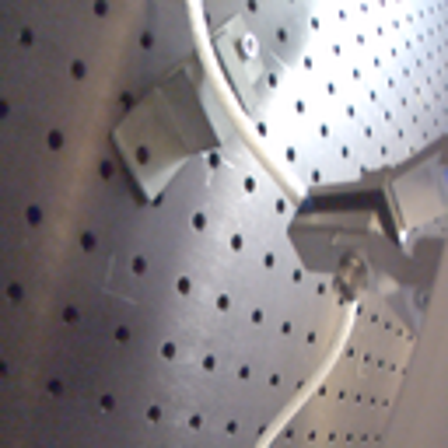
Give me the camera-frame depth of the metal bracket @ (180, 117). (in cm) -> 16.0
